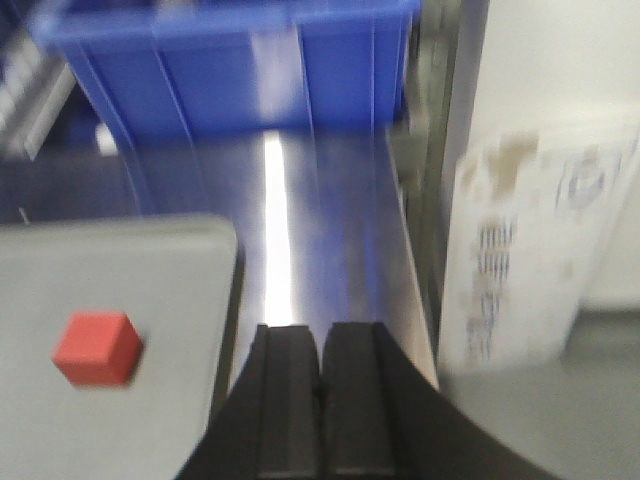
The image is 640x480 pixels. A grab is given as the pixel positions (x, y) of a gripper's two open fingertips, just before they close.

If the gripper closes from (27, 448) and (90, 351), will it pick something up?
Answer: No

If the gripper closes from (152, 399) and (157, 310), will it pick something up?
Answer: No

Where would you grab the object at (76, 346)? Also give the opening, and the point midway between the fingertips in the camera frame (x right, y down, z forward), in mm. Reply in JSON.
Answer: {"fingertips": [[76, 407], [132, 317]], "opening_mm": 68, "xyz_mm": [-143, 91, 331]}

